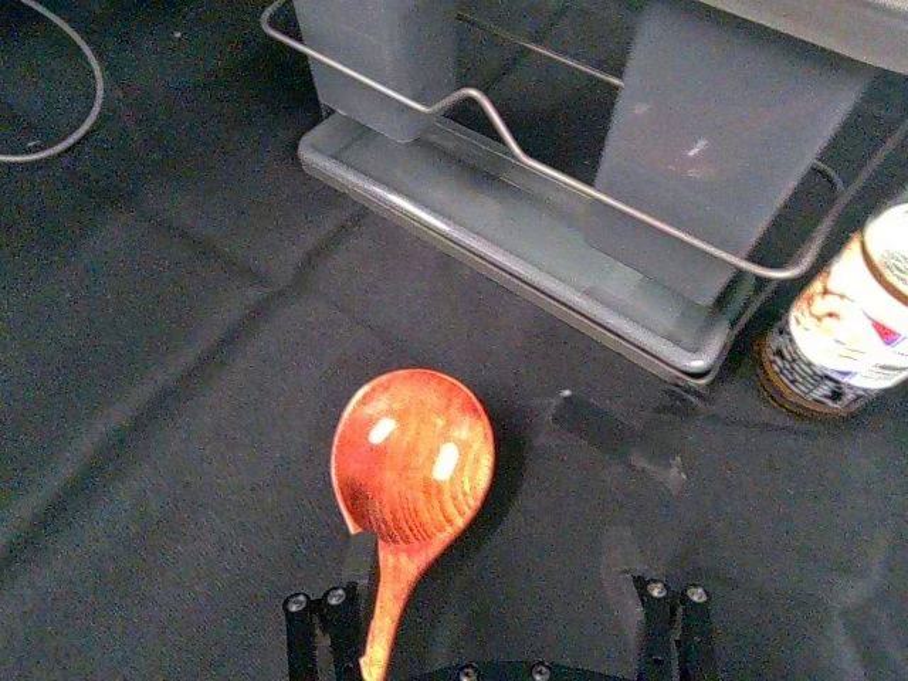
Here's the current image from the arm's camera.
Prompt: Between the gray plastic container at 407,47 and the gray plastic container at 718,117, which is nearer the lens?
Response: The gray plastic container at 718,117.

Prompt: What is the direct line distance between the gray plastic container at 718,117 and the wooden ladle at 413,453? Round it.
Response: 15 centimeters.

